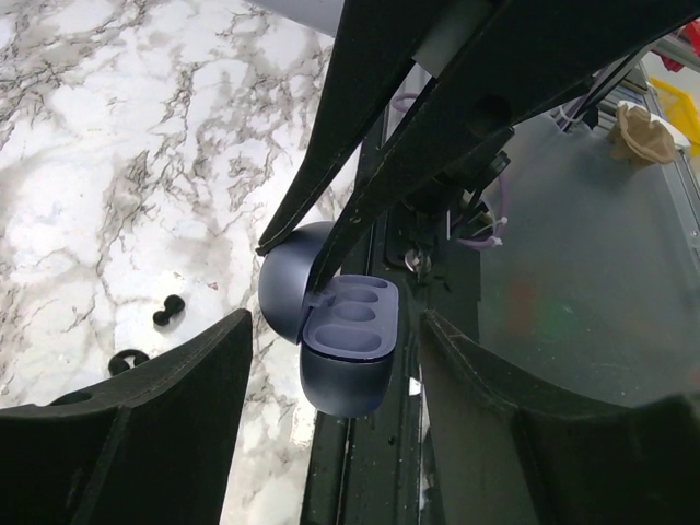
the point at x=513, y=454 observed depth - 63 mm
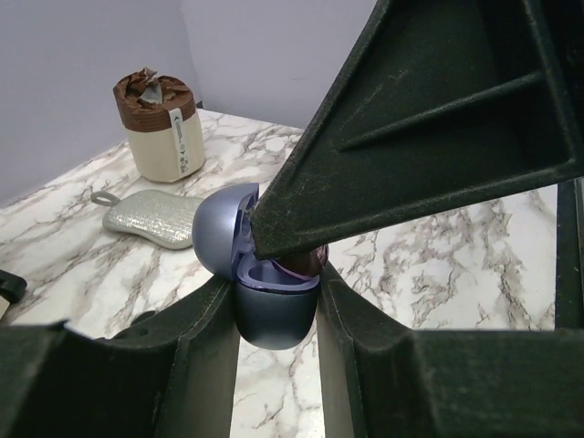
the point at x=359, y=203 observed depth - 98 mm
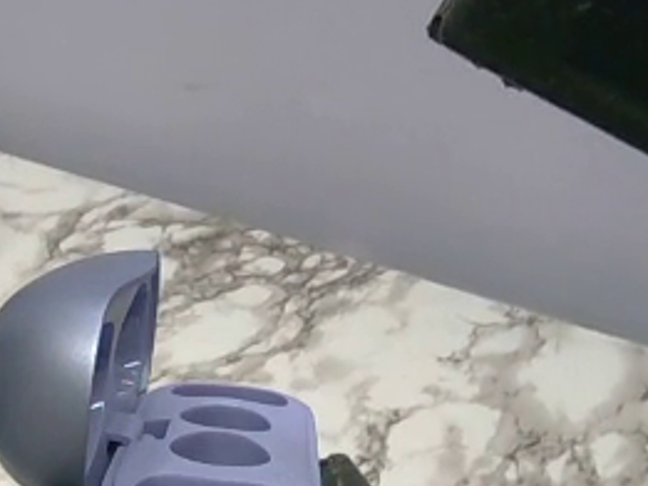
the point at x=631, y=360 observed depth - 616 mm
